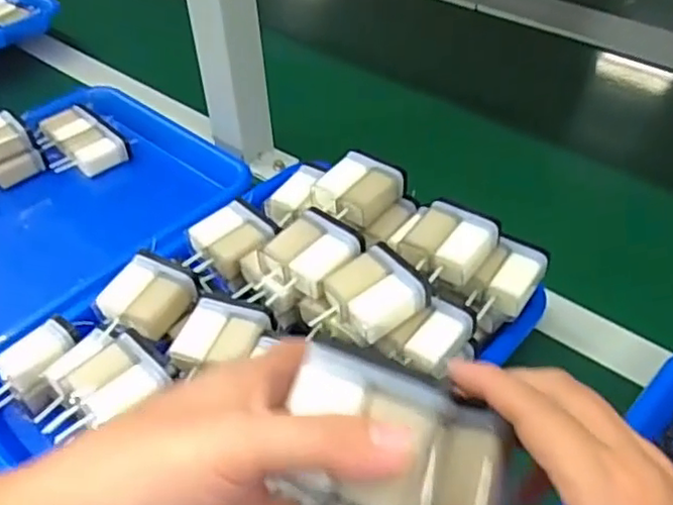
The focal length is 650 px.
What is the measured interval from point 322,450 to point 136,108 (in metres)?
0.545

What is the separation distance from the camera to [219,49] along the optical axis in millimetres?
540

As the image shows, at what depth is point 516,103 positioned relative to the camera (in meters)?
1.146

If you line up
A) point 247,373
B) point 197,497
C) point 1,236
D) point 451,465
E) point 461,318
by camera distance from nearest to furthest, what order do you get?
point 197,497 → point 247,373 → point 451,465 → point 461,318 → point 1,236

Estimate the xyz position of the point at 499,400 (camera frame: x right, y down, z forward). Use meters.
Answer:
(0.061, 0.055, 0.240)

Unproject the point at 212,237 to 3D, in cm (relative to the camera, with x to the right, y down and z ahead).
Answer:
(-8.4, -1.0, 44.3)

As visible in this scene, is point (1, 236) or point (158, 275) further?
point (1, 236)

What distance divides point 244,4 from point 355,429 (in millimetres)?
428

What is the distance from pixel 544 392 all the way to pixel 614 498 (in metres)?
0.044

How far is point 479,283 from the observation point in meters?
0.406

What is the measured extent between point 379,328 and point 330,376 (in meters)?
0.162

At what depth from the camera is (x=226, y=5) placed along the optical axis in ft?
1.688

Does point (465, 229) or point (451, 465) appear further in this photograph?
point (465, 229)

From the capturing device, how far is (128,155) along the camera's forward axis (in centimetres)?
61.7

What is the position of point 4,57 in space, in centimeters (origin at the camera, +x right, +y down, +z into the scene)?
(-39.9, -23.5, 79.0)

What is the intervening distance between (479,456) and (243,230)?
0.250 metres

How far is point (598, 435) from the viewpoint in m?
0.224

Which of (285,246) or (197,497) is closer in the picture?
(197,497)

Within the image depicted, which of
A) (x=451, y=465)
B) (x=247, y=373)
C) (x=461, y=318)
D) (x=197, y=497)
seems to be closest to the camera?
(x=197, y=497)

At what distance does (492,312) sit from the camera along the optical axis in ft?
1.356

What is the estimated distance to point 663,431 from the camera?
40.5 cm

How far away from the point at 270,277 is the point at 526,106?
85.5cm

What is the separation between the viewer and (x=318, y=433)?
0.618ft
